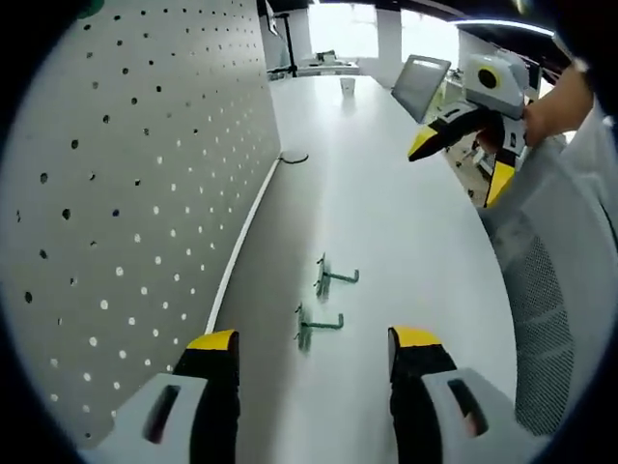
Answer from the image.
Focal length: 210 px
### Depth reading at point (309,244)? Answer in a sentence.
The scene depth at point (309,244) is 24.5 centimetres.

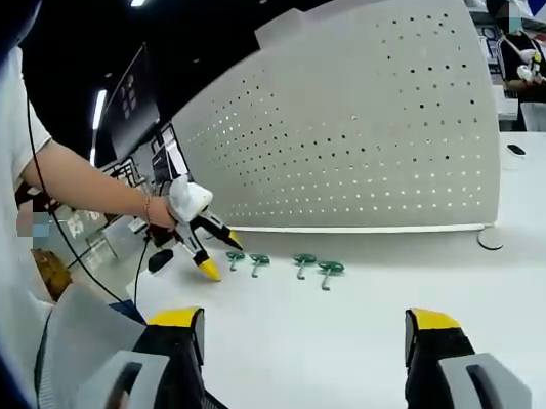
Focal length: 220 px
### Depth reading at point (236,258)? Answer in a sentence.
The scene depth at point (236,258) is 45.7 centimetres.

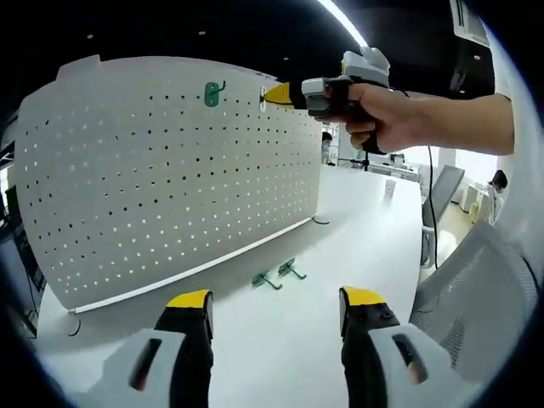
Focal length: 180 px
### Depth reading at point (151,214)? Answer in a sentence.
The scene depth at point (151,214) is 22.8 centimetres.

